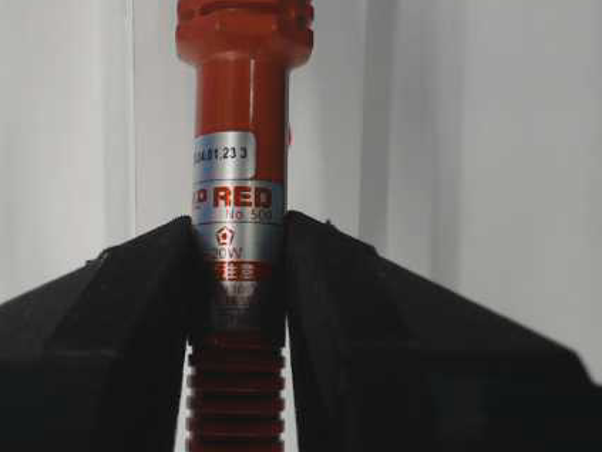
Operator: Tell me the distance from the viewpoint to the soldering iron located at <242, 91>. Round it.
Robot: 15 centimeters
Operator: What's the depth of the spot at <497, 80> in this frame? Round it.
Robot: 25 centimeters
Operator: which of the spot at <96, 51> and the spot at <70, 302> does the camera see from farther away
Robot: the spot at <96, 51>
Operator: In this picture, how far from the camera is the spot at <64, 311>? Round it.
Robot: 9 centimeters
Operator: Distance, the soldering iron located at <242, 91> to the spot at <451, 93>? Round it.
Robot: 11 centimeters
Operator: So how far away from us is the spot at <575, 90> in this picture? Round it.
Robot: 26 centimeters
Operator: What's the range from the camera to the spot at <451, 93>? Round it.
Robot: 25 centimeters
